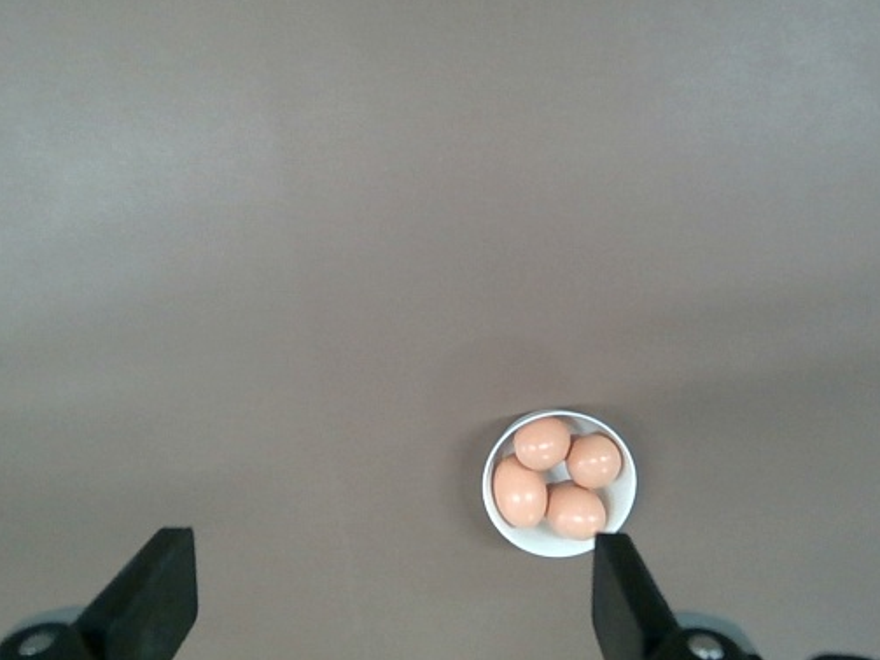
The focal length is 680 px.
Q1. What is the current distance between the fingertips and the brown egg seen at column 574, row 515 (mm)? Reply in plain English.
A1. Straight-line range from the fingertips to the brown egg seen at column 574, row 515: 382 mm.

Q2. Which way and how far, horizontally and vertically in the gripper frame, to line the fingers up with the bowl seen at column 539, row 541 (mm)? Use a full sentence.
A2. The in-plane displacement from the gripper axis to the bowl seen at column 539, row 541 amounts to 88 mm right and 171 mm down.

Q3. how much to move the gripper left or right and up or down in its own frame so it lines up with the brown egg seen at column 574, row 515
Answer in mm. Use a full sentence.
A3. In the gripper's own frame, pointing the fingers straight at the brown egg seen at column 574, row 515 calls for a shift of 113 mm right and 144 mm down.

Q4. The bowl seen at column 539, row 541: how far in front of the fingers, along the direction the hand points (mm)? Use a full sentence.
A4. Only counting the approach direction, the bowl seen at column 539, row 541 is forward of the fingertip plane by 347 mm.

